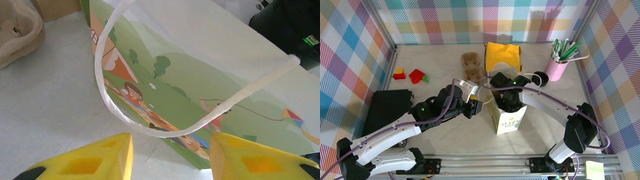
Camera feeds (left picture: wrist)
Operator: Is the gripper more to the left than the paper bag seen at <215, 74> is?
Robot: yes
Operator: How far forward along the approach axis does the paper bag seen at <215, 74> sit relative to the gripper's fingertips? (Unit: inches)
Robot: 1.7
